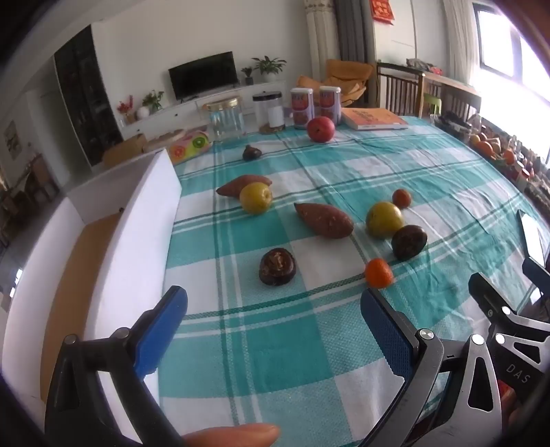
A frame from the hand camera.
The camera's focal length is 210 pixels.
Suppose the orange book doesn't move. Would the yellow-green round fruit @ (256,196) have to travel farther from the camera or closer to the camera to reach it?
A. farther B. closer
A
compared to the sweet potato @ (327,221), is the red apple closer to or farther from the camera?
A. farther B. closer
A
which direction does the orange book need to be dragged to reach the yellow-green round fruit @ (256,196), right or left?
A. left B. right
A
